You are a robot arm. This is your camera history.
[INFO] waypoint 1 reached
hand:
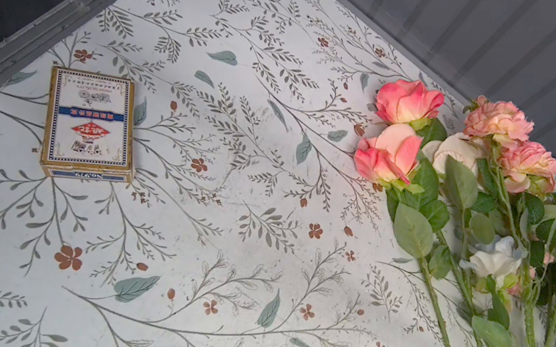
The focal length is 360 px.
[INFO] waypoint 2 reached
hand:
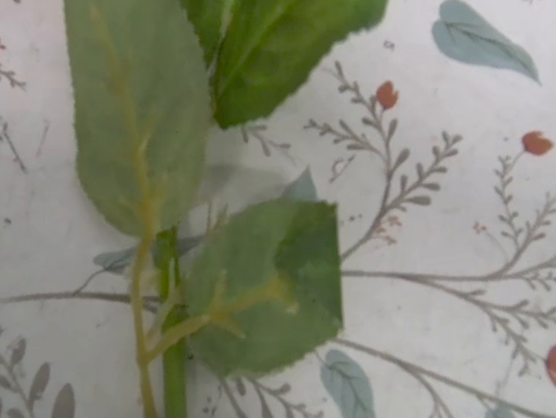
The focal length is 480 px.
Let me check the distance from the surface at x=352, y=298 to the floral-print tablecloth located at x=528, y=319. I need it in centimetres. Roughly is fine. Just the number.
4
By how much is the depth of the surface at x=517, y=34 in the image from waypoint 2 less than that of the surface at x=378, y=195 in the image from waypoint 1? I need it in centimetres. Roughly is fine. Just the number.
25
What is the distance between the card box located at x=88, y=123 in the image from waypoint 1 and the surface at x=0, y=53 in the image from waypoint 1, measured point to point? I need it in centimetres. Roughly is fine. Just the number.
14
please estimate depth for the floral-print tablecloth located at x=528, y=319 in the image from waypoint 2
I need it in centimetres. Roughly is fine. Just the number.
13
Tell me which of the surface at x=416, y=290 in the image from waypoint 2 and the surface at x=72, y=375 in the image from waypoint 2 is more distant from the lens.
surface at x=416, y=290 in the image from waypoint 2
